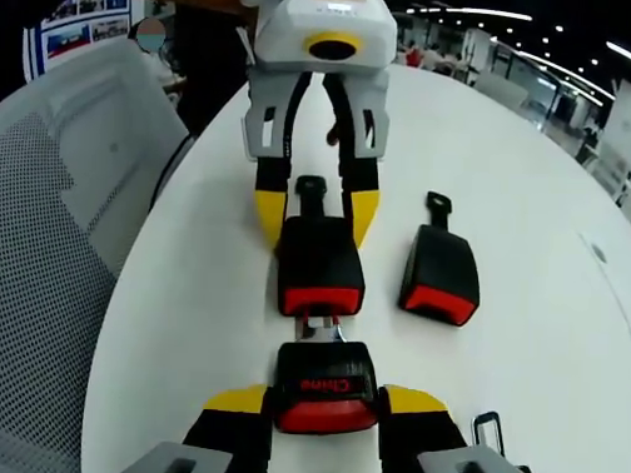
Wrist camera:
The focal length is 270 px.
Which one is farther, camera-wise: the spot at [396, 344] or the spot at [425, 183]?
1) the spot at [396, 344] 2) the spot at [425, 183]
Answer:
2
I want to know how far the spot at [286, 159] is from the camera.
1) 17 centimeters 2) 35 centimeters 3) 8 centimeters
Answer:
1
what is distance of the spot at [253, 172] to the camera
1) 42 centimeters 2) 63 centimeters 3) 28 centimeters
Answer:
3
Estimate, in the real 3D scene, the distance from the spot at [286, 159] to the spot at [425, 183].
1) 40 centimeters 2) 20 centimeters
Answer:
2
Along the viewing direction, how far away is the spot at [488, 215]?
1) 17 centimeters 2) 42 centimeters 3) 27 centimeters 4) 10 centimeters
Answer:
3
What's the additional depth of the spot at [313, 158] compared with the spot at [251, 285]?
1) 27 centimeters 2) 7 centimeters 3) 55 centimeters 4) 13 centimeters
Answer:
4
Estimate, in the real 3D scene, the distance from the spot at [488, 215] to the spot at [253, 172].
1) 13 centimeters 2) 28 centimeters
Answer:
2
